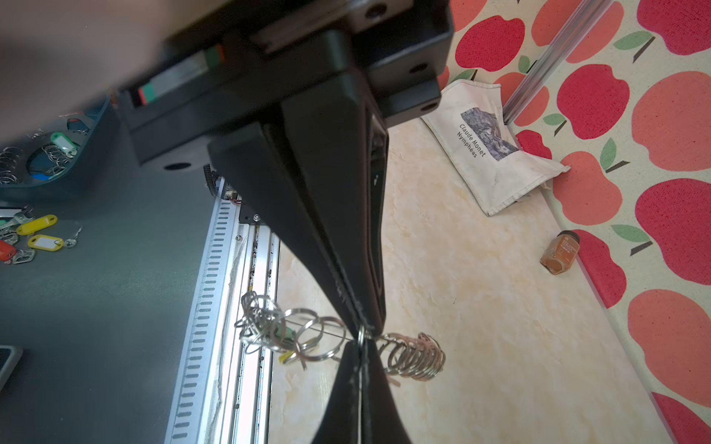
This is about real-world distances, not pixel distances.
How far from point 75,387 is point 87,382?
0.040 feet

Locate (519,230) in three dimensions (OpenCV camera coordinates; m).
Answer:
(0.401, 0.043, 0.624)

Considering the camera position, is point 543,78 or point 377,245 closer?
point 377,245

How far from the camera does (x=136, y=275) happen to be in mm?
421

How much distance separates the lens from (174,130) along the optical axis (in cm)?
6.8

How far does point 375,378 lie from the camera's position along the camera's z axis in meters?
0.073

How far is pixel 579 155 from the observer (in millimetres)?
650

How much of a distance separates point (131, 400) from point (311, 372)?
24.5 centimetres

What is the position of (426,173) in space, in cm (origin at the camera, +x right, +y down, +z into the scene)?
(17.7, -9.5, 65.9)

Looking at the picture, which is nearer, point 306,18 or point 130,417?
point 306,18

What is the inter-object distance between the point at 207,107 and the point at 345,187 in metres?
0.041

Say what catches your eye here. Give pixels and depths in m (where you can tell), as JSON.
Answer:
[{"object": "dark tray", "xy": [93, 133], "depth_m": 0.464}, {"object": "red tag", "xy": [6, 249]}]

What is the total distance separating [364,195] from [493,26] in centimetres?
79.5

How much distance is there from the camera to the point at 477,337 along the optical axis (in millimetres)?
477

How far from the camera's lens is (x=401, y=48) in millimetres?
73

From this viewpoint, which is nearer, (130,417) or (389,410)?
(389,410)

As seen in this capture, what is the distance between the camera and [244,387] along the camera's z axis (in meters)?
0.378

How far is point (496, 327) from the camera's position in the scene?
0.494 metres
